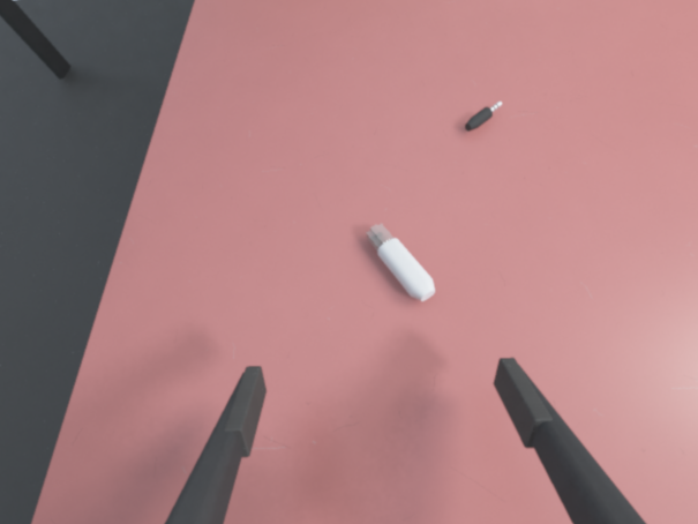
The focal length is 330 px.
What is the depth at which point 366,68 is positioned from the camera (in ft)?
1.043

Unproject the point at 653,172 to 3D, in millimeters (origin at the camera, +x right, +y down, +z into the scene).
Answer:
(186, -54, 203)

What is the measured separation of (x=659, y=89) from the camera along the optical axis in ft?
0.781

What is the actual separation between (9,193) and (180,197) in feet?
7.124

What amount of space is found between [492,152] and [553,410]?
0.179 metres

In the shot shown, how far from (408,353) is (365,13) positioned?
38.3 centimetres

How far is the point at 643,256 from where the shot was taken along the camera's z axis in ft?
0.583

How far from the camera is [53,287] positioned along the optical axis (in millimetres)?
1314

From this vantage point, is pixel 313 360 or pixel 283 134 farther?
pixel 283 134

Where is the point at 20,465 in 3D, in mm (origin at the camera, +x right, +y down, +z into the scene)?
(-964, 599, 969)

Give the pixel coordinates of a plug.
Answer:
(400, 263)

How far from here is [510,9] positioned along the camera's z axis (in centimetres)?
32.6

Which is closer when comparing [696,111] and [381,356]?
[381,356]

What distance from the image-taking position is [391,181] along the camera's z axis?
0.780 ft

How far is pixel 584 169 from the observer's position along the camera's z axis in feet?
0.702

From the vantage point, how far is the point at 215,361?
7.49 inches

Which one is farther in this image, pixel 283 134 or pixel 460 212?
pixel 283 134

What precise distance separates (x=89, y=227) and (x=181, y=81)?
1.451m
